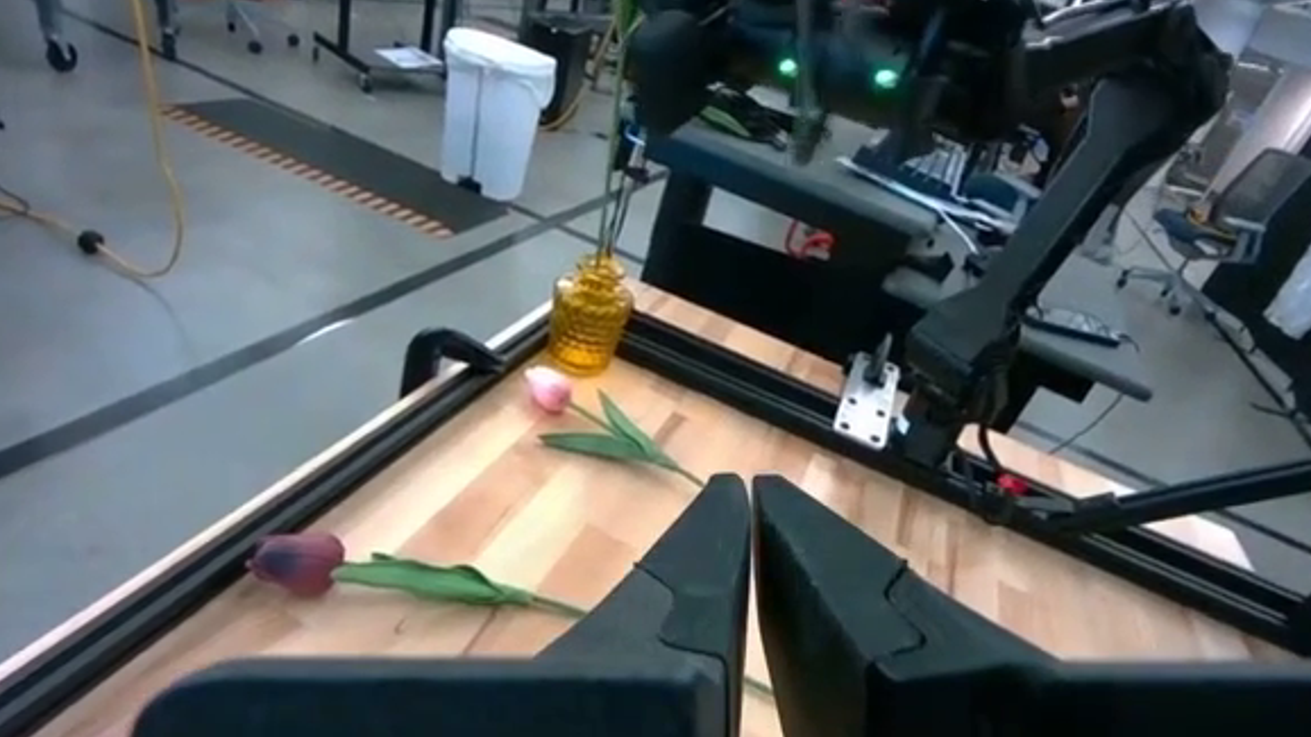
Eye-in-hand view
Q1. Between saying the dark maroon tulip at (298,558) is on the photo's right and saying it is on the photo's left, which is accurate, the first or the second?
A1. The second

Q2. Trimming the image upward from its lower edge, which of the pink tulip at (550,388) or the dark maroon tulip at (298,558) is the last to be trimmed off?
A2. The pink tulip

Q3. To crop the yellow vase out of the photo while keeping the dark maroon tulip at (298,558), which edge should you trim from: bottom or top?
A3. Top

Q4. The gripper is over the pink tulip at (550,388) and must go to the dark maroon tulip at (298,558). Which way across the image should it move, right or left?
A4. Left

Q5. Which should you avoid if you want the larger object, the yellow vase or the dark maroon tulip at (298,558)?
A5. The dark maroon tulip

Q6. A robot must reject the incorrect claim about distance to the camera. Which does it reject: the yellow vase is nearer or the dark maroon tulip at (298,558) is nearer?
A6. The yellow vase is nearer

